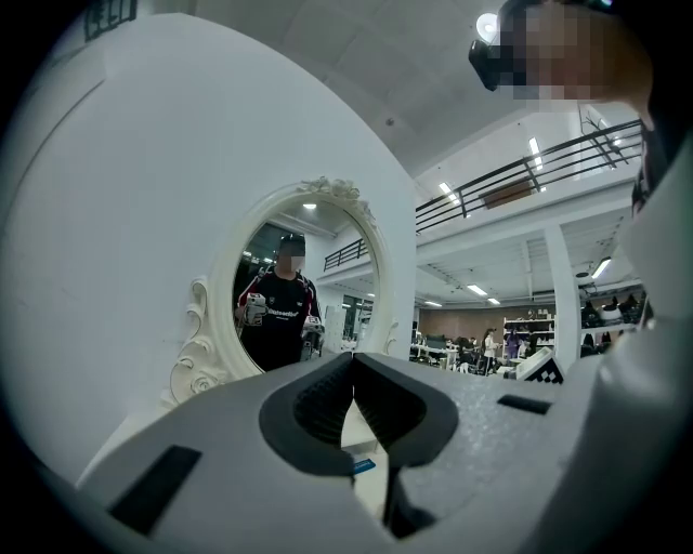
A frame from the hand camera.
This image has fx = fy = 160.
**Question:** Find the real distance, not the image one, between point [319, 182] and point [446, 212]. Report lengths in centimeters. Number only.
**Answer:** 320.2

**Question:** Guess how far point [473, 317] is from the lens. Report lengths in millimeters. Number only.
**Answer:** 5455

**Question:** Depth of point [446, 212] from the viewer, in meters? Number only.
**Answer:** 2.792

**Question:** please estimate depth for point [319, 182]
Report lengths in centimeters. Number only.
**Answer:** 46.2

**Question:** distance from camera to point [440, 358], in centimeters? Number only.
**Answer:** 425.5

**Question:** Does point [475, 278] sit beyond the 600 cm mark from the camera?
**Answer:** nope

